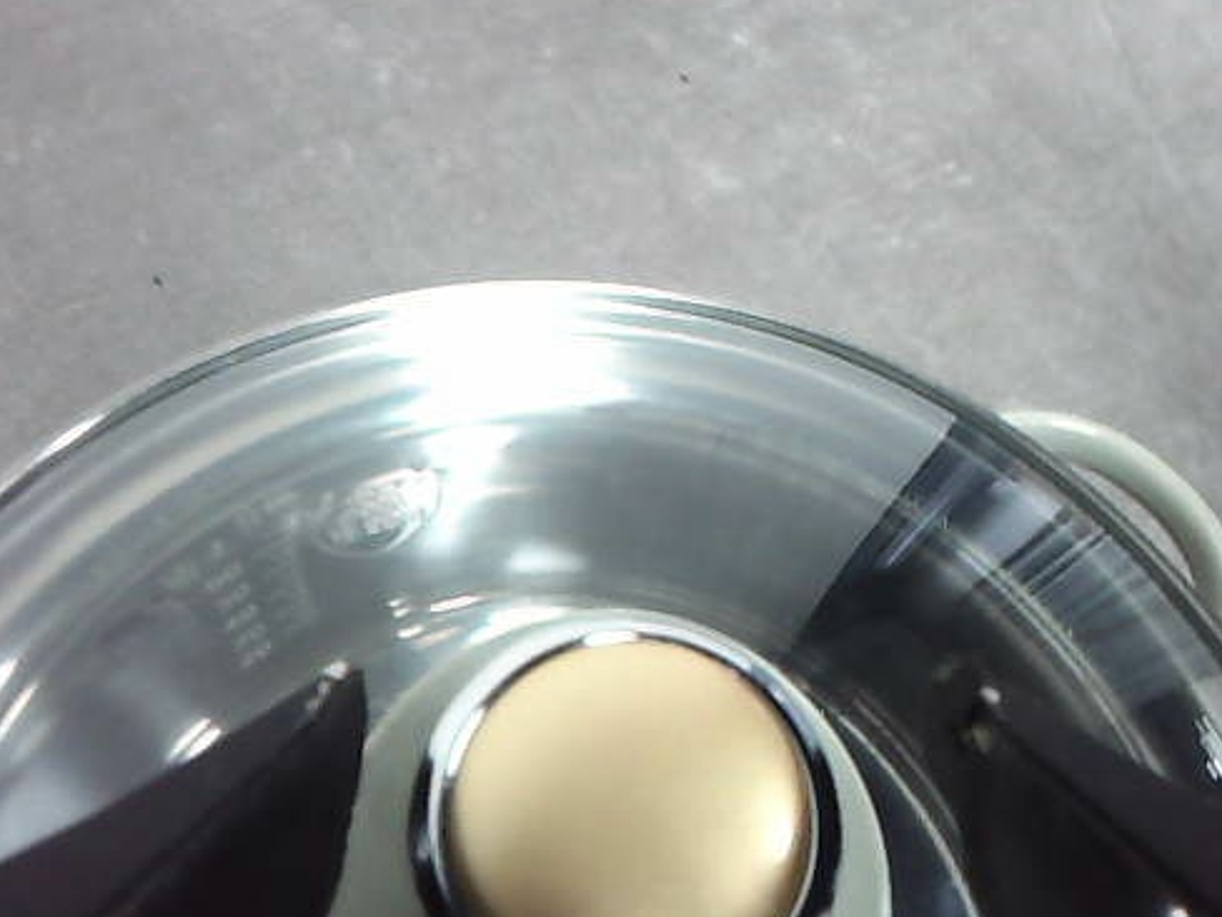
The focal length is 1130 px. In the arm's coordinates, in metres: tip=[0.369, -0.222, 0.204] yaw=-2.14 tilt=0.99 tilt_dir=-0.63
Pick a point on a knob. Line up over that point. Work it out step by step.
Knob: pixel (627, 808)
Going straight down, the gripper lands at: (649, 700)
Gap right in the image ≈ -0.003 m
Gap up in the image ≈ -0.015 m
Image right, in the arm's axes = (cos(yaw), sin(yaw)) = (cos(-2.14), sin(-2.14)) = (-0.539, -0.842)
Image up, in the arm's axes = (-sin(yaw), cos(yaw)) = (0.842, -0.539)
Move = gap right * image right + gap up * image up = -0.003 * (-0.539, -0.842) + (-0.015) * (0.842, -0.539) = (-0.011, 0.011) m
Goal = tip + move = (0.369, -0.222) + (-0.011, 0.011) = (0.358, -0.211) m
Distance to move = sqrt((-0.011)^2 + 0.011^2) = 0.016 m
Lined up to begin with (within 0.02 m)? 0.016 < 0.02, so yes
